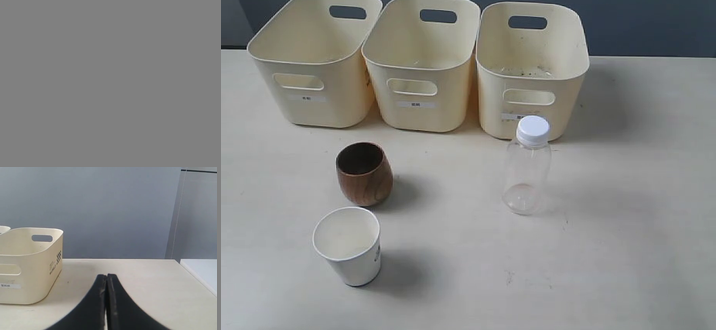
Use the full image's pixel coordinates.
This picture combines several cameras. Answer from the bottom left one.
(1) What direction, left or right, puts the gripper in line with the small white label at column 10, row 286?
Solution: The small white label at column 10, row 286 is positioned to the gripper's left.
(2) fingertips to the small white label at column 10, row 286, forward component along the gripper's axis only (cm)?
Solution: Projected onto the approach axis, the distance from the fingertips to the small white label at column 10, row 286 comes to 24.7 cm.
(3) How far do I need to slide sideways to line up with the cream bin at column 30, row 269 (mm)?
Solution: In the left-right direction, the cream bin at column 30, row 269 is displaced from the claw by 179 mm left.
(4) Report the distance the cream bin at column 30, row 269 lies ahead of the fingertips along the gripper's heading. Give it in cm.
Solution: Moving straight along its axis, the tool tip reaches the level of the cream bin at column 30, row 269 after 25.0 cm.
